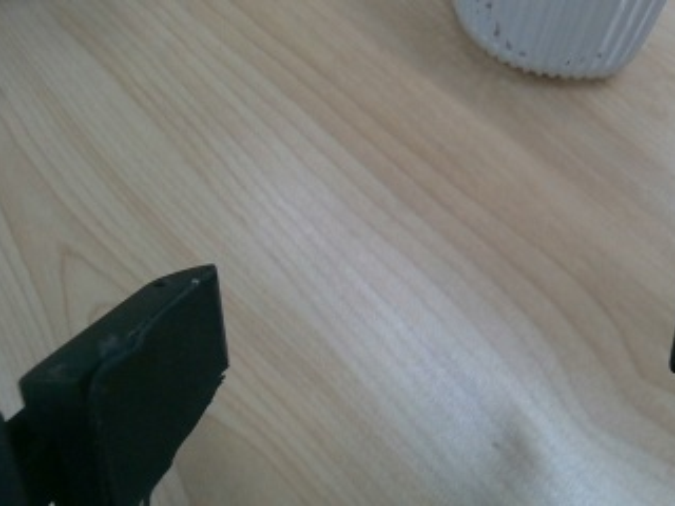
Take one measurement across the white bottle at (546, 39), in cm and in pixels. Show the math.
Real span ≈ 7.7 cm
Opposite edges: (473, 39), (644, 39)
Span in the image = 644 − 473 = 171 px
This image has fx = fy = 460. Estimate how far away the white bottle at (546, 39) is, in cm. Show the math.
Distance from the camera = focal length × real span ÷ span in the image = 460 × 7.7 ÷ 171 = 20.7 cm
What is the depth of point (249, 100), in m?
0.211
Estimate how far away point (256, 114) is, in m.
0.206
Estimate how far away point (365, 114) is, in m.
0.208
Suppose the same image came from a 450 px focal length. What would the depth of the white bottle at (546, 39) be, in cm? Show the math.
Distance from the camera = focal length × real span ÷ span in the image = 450 × 7.7 ÷ 171 = 20.3 cm
